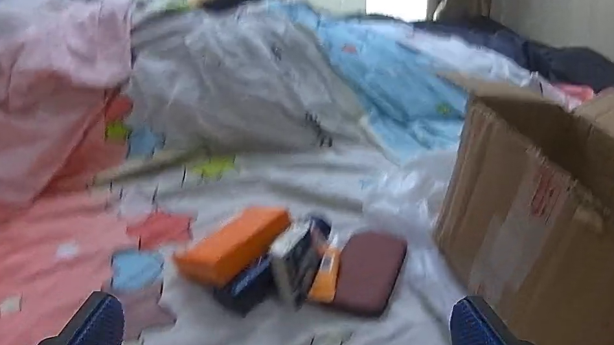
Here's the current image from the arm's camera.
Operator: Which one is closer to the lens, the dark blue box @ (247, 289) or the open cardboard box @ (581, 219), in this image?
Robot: open cardboard box
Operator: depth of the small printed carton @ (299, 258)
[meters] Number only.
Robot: 0.328
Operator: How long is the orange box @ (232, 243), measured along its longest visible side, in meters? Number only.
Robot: 0.116
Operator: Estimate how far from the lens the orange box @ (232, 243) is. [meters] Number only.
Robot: 0.346
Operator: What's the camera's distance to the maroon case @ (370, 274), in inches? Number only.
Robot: 14.0
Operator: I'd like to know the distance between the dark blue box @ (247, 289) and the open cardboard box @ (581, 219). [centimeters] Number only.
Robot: 26.1
